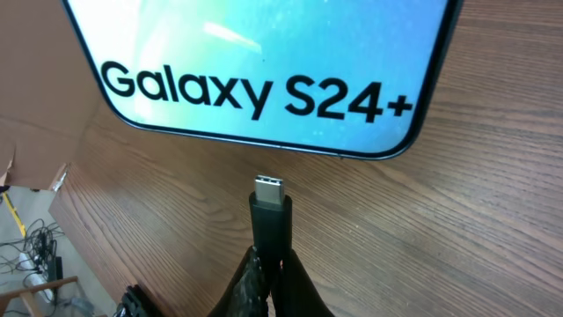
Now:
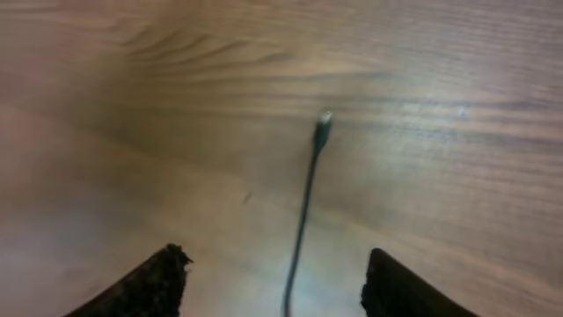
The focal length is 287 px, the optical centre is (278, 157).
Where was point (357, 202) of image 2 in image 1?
[423, 167]
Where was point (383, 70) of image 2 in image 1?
[453, 86]
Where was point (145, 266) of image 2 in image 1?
on the gripper
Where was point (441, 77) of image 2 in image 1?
[494, 94]
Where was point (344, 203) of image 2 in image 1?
[414, 167]
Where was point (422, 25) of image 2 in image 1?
[484, 62]
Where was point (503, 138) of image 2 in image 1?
[538, 135]
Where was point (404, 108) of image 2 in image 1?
[465, 110]
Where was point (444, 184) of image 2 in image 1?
[490, 161]
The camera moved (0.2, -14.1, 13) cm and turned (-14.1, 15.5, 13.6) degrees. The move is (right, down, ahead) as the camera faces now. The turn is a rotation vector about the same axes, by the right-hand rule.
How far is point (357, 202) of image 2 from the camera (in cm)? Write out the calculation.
Same point in image 1: (423, 167)
Lens distortion: small
Corrected for the turn = (423, 167) rotated by (14.1, -15.5, -13.6) degrees = (329, 74)
Shift in y = 74 - 202 = -128 px
Pixels from centre = 74 - 157 = -83 px
Depth = (focal length * move down - pixels from centre * move ahead) / shift = (287 * (-14.1) - (-83) * 13) / (-128) = (-4046.7 - (-1079)) / (-128) = -2967.7 / (-128) = 23.2 cm
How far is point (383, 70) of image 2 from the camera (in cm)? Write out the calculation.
Same point in image 1: (453, 86)
Lens distortion: small
Corrected for the turn = (453, 86) rotated by (14.1, -15.5, -13.6) degrees = (344, -14)
Shift in y = -14 - 70 = -84 px
Pixels from centre = -14 - 157 = -171 px
Depth = (focal length * move down - pixels from centre * move ahead) / shift = (287 * (-14.1) - (-171) * 13) / (-84) = (-4046.7 - (-2223)) / (-84) = -1823.7 / (-84) = 21.7 cm
